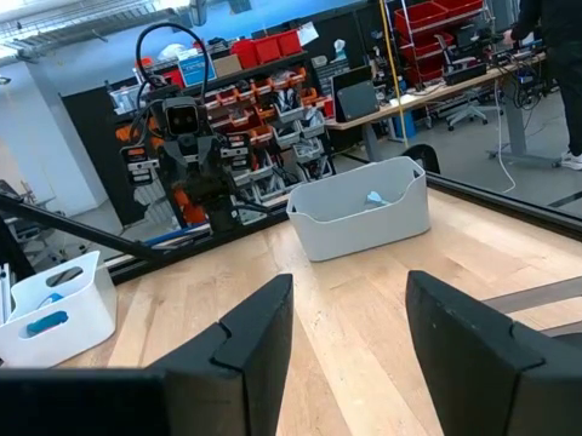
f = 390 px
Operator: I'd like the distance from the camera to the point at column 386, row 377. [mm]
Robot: 315 millimetres.
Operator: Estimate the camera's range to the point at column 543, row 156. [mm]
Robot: 2721 millimetres.
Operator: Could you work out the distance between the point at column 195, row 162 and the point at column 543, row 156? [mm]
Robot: 2939 millimetres.
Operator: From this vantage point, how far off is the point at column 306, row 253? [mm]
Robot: 557 millimetres.
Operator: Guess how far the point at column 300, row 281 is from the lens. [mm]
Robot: 517 millimetres.
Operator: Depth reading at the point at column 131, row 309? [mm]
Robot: 616 millimetres.
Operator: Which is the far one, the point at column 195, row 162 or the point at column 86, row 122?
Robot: The point at column 86, row 122.
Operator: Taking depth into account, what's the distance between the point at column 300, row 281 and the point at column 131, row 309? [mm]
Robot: 282 millimetres.
